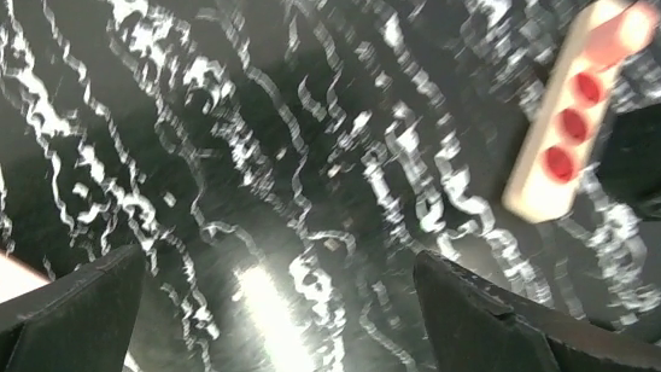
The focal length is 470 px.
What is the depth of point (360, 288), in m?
0.406
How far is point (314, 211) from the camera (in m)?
0.408
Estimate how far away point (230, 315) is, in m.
0.378
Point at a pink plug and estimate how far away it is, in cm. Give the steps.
Location: (626, 33)
Endpoints: (612, 18), (633, 53)
Size in pixels = sqrt((633 - 612)^2 + (53 - 18)^2) = 41 px
Real size: about 3.9 cm
Depth = focal length * real size / size in pixels = 470 * 3.9 / 41 = 44.7 cm
